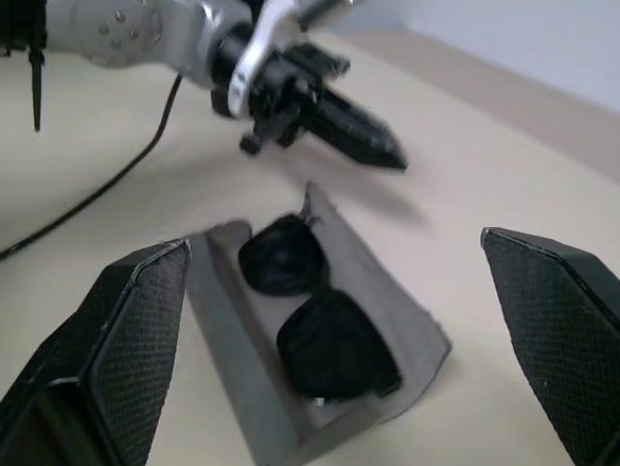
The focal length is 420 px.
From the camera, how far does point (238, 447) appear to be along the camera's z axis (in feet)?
0.662

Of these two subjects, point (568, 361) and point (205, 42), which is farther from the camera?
point (205, 42)

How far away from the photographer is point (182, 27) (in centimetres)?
27.3

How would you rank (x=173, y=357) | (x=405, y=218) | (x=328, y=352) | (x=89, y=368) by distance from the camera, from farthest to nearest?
(x=405, y=218) > (x=328, y=352) > (x=173, y=357) > (x=89, y=368)

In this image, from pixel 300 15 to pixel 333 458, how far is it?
256mm

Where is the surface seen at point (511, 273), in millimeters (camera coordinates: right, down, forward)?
(43, 9, 90)

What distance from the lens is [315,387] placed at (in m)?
0.222

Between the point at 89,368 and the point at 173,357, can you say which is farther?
the point at 173,357

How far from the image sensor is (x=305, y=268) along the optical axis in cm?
28.3

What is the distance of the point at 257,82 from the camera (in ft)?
0.917

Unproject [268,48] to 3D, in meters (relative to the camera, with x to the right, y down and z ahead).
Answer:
(-0.027, -0.123, 0.273)

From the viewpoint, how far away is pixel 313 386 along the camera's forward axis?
0.222 meters

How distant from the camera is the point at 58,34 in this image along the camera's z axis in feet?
0.776

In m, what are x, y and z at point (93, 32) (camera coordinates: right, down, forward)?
(-0.132, -0.122, 0.245)

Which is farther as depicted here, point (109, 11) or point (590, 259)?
point (109, 11)

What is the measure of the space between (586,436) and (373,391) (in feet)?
0.541

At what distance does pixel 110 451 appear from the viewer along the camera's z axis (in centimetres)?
6.2

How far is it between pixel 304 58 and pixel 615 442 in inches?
10.72

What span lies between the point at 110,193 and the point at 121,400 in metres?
0.312

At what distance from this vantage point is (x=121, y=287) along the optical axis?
6.9cm

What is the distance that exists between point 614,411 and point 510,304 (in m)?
0.030

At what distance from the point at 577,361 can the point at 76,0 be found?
11.14 inches

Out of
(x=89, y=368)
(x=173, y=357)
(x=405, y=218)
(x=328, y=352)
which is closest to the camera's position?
(x=89, y=368)
